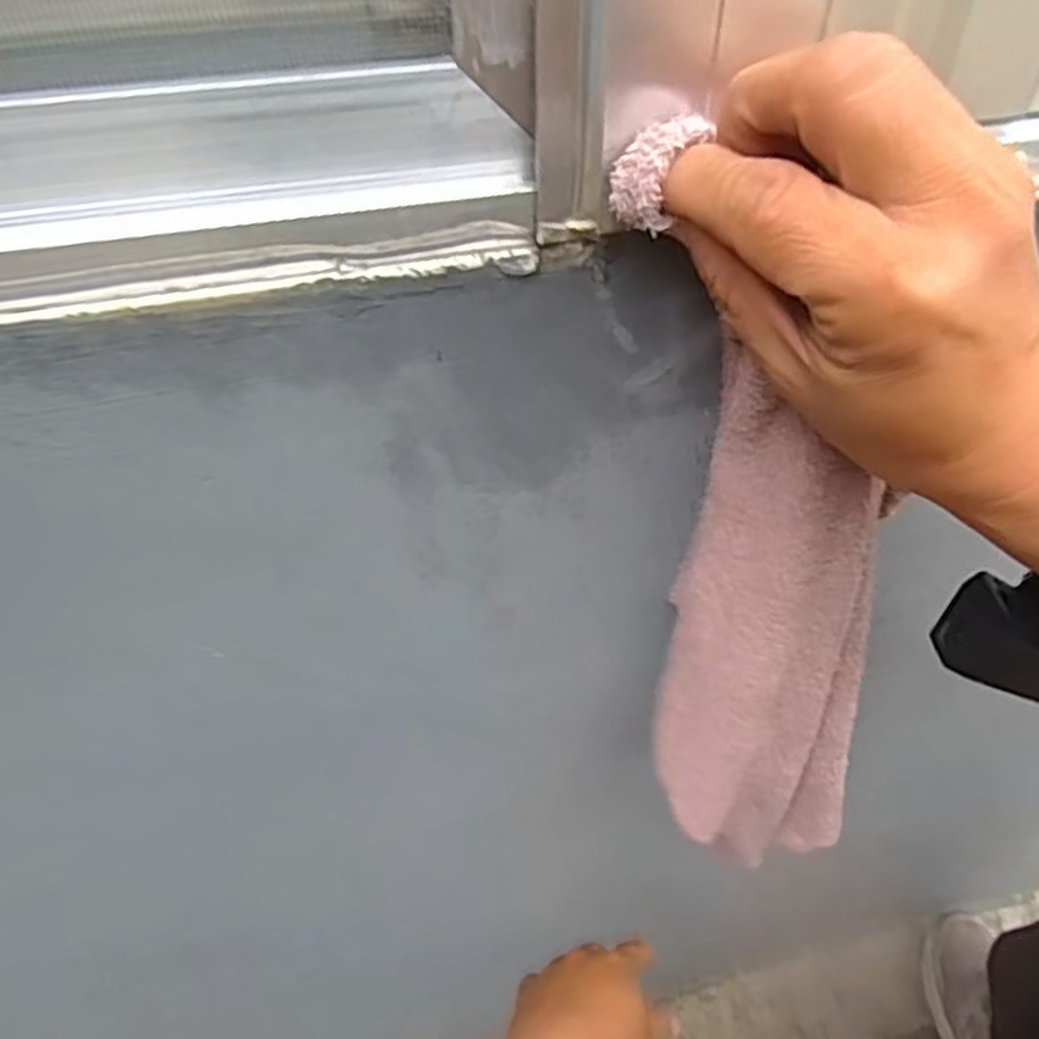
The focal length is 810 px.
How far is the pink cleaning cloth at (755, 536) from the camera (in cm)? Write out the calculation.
Opposite edges: (693, 114), (755, 867)
Actual span ≈ 27.8 cm
Apparent span = √((755 - 693)² + (867 - 114)²) = 756 px
Distance from the camera = focal length × actual span / apparent span = 810 × 27.8 / 756 = 29.8 cm
